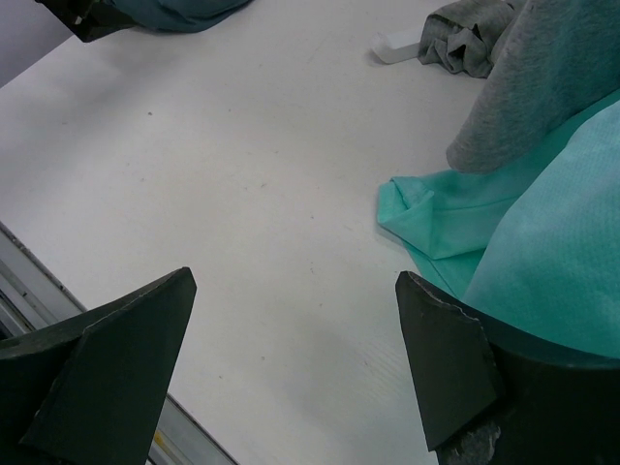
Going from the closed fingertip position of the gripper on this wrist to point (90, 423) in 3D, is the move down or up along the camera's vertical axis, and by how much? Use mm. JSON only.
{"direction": "down", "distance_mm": 23}

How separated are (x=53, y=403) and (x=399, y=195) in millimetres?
322

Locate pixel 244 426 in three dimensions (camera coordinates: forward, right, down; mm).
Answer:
(293, -51, 146)

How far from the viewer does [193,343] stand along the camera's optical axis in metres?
0.330

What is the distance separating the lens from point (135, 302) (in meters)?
0.106

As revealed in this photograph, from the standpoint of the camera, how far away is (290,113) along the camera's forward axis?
0.442 meters

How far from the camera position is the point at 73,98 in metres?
0.513

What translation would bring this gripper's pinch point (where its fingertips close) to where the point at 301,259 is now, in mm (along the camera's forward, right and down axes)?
(204, -2, 3)

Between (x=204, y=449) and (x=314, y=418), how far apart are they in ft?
0.289

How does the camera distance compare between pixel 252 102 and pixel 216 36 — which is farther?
pixel 216 36

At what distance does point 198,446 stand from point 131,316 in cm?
24.2

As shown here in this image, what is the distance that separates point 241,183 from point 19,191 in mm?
275

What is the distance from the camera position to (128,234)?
39.3 cm

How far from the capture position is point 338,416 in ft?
0.944

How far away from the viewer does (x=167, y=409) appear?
30.7 centimetres

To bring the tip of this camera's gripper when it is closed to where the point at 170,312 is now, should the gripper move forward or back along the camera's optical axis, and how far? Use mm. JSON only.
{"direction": "back", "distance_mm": 21}

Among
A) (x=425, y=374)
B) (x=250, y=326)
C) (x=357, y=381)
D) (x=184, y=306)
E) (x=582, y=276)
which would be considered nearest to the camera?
(x=582, y=276)

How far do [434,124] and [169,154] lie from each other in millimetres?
300

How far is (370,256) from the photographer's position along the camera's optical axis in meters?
0.345

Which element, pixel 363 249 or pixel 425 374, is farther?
pixel 363 249

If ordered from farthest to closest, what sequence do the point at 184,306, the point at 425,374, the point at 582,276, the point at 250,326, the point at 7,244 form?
the point at 7,244
the point at 250,326
the point at 184,306
the point at 425,374
the point at 582,276

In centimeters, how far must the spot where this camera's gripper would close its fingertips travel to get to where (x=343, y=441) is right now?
18.9

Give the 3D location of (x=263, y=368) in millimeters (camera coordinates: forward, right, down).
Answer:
(312, -38, 107)

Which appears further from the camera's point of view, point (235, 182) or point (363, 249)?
point (235, 182)

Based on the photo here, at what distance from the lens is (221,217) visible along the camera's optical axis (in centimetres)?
38.8

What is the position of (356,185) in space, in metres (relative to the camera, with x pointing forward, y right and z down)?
(0.383, 0.046, -0.053)

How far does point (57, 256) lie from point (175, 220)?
0.427ft
